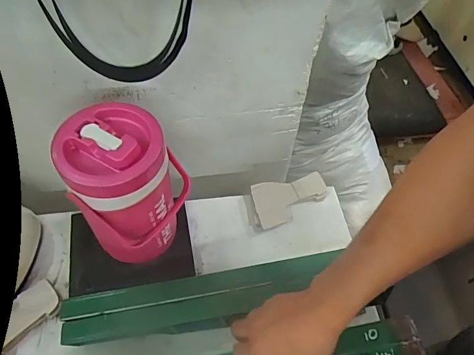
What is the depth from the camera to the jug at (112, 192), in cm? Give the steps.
Opposite edges: (81, 110), (163, 253)
True size across the line of sight ≈ 24.3 cm
Size in pixels = √((163 − 81)² + (253 − 110)²) = 165 px
Focal length ≈ 380 px
Distance from the camera = focal length × true size ÷ size in pixels = 380 × 24.3 ÷ 165 = 56.0 cm
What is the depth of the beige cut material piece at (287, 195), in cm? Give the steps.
Opposite edges: (254, 207), (327, 191)
True size across the line of sight ≈ 14.3 cm
Size in pixels = √((327 − 254)² + (207 − 191)²) = 75 px
Distance from the camera = focal length × true size ÷ size in pixels = 380 × 14.3 ÷ 75 = 72.5 cm
